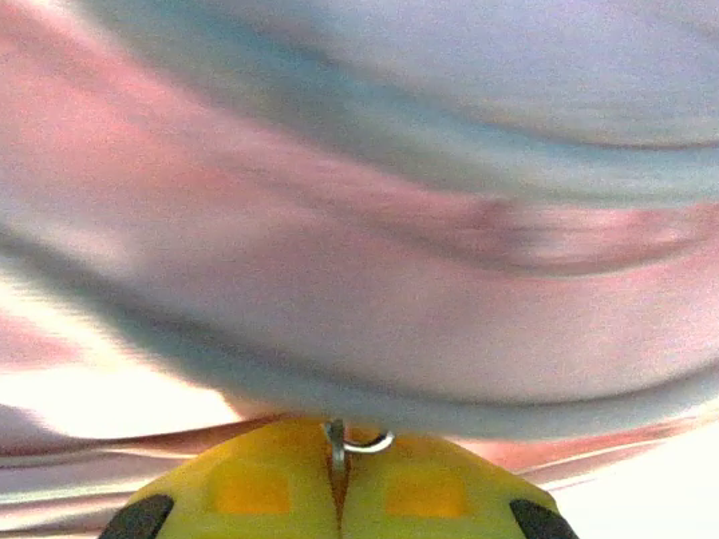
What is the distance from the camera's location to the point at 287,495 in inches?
2.67

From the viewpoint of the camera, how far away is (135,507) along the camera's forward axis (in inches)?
2.39

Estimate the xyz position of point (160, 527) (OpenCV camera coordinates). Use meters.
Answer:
(-0.022, 0.029, 0.057)

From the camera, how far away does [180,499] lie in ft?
0.205

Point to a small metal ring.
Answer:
[359, 440]

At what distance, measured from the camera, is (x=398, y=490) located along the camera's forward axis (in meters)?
0.070

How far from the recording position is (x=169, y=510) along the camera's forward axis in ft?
0.198

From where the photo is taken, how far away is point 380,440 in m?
0.078

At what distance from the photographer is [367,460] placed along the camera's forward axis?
0.073 m

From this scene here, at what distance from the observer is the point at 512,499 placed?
0.064 metres

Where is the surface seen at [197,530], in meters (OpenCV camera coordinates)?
(-0.018, 0.029, 0.057)
